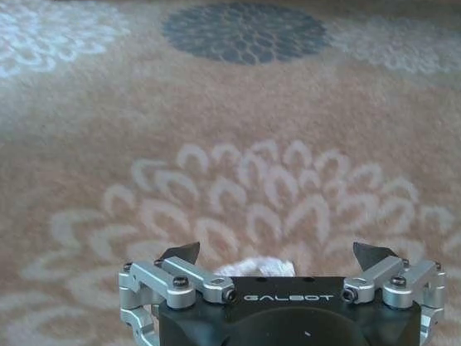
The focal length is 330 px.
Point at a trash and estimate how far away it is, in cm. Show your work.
Location: (253, 266)
Edge pixels: (223, 266), (293, 266)
Apparent size = 293 − 223 = 70 px
Actual size ≈ 6.2 cm
Distance = focal length × actual size / apparent size = 330 × 6.2 / 70 = 29.2 cm
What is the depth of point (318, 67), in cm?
58.4
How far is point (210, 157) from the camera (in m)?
0.389
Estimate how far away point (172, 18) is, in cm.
73.7
